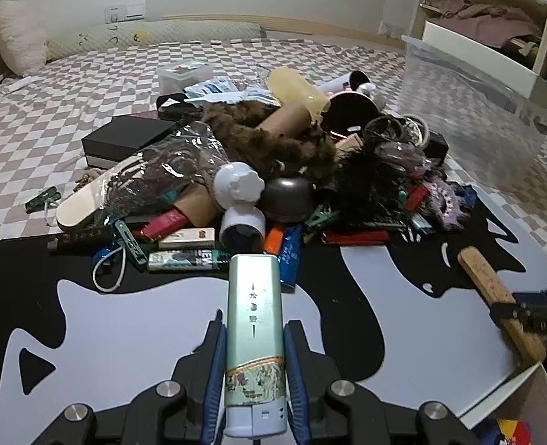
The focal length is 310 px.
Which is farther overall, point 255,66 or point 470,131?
point 255,66

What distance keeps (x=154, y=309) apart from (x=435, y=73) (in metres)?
0.670

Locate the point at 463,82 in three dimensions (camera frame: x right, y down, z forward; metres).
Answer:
(0.372, -0.280, 0.468)

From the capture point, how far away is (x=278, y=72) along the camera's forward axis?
463 millimetres

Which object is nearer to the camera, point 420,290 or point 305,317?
point 305,317

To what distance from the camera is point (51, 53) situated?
2.722ft

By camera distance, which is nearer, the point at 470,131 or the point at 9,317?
the point at 9,317

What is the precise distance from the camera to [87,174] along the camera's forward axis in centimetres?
32.3

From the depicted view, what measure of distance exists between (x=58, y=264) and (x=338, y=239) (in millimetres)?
295

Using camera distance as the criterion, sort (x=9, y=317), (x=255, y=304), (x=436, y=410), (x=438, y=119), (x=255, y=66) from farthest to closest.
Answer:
(x=255, y=66)
(x=438, y=119)
(x=9, y=317)
(x=255, y=304)
(x=436, y=410)

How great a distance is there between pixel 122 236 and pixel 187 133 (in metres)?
0.131

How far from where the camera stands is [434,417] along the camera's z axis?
5.9cm

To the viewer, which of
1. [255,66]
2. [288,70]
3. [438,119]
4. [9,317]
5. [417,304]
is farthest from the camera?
[255,66]

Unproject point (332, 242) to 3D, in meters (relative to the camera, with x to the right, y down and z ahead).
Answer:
(0.064, 0.021, 0.327)

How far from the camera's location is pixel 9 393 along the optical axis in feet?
0.457

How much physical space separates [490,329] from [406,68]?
24.53 inches

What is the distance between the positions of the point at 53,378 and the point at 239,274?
17.8 cm

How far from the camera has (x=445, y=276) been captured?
0.305 meters

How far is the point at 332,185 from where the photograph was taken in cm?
33.3

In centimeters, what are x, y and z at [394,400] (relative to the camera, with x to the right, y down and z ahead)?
(9.6, 13.3, 19.4)

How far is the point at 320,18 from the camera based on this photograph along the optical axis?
126.4cm

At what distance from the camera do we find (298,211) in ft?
1.040

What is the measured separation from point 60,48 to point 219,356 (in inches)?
52.02
